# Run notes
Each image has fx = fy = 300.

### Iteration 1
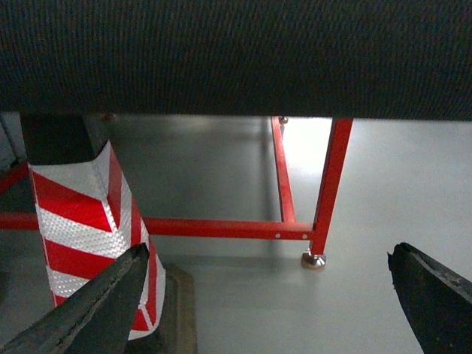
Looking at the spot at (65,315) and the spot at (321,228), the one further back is the spot at (321,228).

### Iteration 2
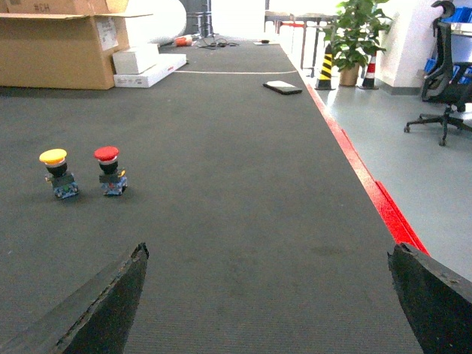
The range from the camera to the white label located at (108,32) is 111.2 centimeters.
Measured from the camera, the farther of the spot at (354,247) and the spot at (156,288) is the spot at (354,247).
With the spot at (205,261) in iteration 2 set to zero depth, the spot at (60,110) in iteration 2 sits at 55.0 centimeters.
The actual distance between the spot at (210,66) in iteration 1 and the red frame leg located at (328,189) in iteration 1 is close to 76.6 centimeters.
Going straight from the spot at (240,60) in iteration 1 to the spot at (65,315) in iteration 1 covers 8.1 centimeters.
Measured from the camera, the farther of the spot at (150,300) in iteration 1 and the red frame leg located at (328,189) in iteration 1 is the red frame leg located at (328,189) in iteration 1.
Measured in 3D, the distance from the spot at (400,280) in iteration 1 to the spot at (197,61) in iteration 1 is 9.3 centimeters.
